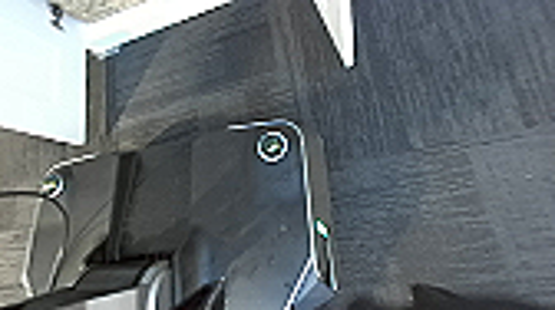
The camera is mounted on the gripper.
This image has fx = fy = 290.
| closer to viewer the surface at 100,229 vs the surface at 28,64 | the surface at 100,229 |
| the surface at 543,133 z distance from camera | 65 cm |
| the surface at 173,126 distance from lens | 95 cm |
| lens-to-surface at 550,252 distance | 61 cm |
